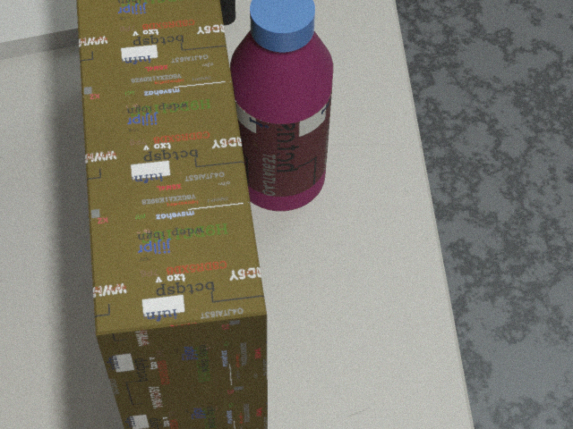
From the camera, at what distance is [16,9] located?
0.659 metres

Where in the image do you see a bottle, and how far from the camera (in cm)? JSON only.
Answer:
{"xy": [283, 104], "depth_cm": 52.3}

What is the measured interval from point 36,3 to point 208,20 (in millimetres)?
273

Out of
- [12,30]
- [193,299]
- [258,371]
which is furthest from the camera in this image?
[12,30]

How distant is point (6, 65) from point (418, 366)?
0.994 feet

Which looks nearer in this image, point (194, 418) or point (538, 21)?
point (194, 418)

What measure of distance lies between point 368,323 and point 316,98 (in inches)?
4.79

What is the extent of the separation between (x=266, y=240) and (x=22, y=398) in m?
0.150

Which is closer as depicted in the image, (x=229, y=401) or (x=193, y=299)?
(x=193, y=299)

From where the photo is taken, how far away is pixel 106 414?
0.539 m

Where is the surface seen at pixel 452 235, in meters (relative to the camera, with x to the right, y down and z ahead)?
(0.231, 0.029, 1.528)

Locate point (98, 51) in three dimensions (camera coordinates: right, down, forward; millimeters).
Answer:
(-71, -61, 414)

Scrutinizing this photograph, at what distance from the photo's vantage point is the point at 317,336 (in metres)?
0.562

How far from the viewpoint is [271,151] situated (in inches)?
21.85

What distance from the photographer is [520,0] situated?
1.764m

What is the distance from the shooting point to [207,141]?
392mm

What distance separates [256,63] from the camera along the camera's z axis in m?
0.515

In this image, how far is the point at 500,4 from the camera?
1.759 m
